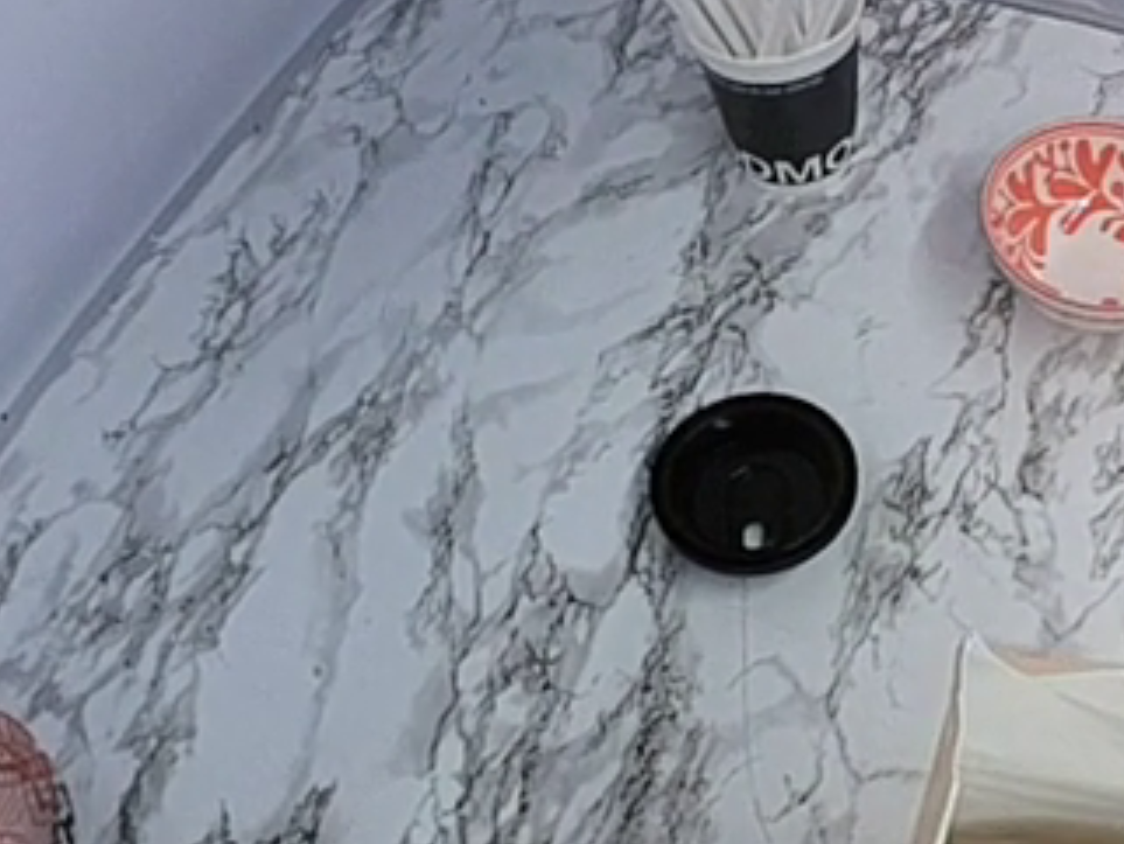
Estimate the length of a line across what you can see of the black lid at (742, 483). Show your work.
Real size ≈ 8.7 cm
Endpoints: (653, 483), (856, 483)
Size in pixels = 856 - 653 = 203 px
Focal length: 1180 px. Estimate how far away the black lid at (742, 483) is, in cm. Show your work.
Distance = focal length · real size / size in pixels = 1180 · 8.7 / 203 = 50.6 cm
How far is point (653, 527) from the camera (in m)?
0.525
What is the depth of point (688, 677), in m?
0.483
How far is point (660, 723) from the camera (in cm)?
47.3
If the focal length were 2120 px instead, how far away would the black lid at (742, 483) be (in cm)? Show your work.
Distance = focal length · real size / size in pixels = 2120 · 8.7 / 203 = 90.9 cm
